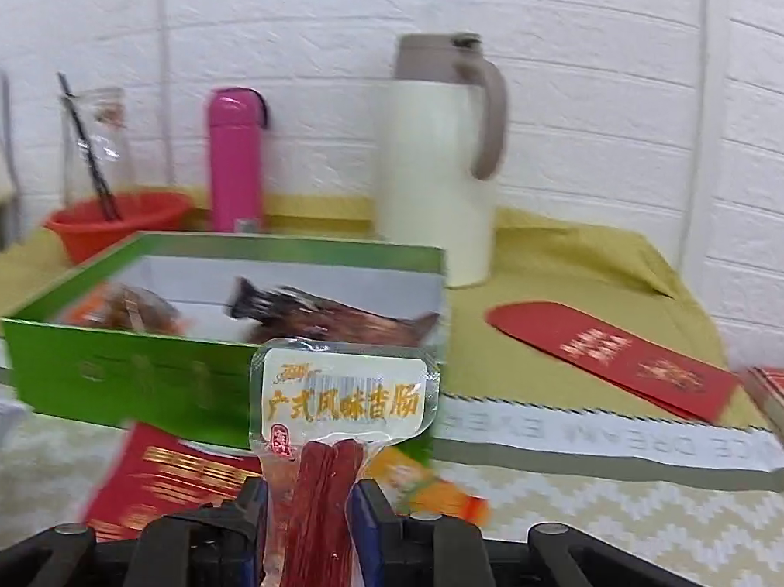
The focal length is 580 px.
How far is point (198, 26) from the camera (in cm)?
64.4
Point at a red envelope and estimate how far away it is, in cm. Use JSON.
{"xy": [673, 381], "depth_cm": 39.2}
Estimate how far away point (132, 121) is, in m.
0.724
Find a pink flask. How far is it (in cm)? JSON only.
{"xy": [233, 112], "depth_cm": 60.2}
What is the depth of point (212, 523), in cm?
9.4
